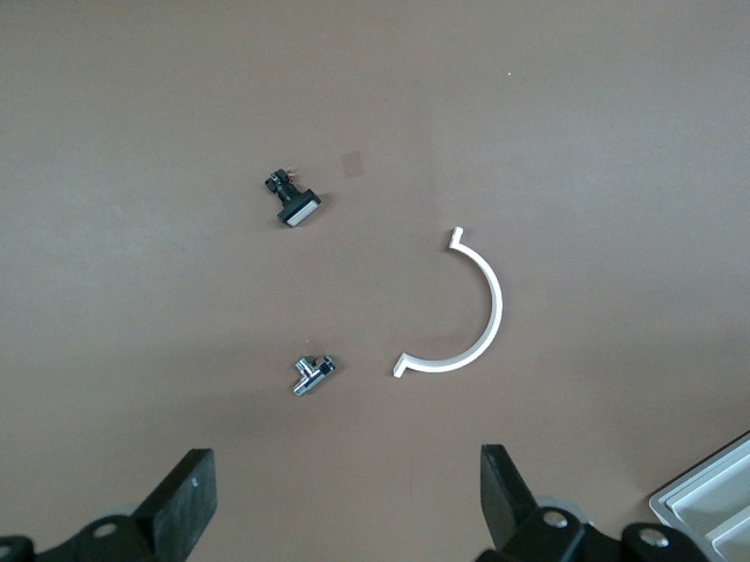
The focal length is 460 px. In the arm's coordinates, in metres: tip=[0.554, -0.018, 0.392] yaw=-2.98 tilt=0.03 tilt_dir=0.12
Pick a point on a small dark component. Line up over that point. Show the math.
Small dark component: at (298, 204)
Where the gripper would land: (381, 308)
Gap right in the picture: about -0.095 m
Gap up in the picture: about 0.127 m
Picture right, in the arm's axes = (cos(yaw), sin(yaw)) = (cos(-2.98), sin(-2.98)) = (-0.987, -0.161)
Picture up, in the arm's axes = (-sin(yaw), cos(yaw)) = (0.161, -0.987)
Move = gap right * picture right + gap up * picture up = -0.095 * (-0.987, -0.161) + 0.127 * (0.161, -0.987) = (0.114, -0.110) m
Goal = tip + move = (0.554, -0.018) + (0.114, -0.110) = (0.668, -0.128) m
Distance to move = sqrt(0.114^2 + (-0.110)^2) = 0.158 m
Already lined up (within 0.02 m)? 0.158 >= 0.02, so no
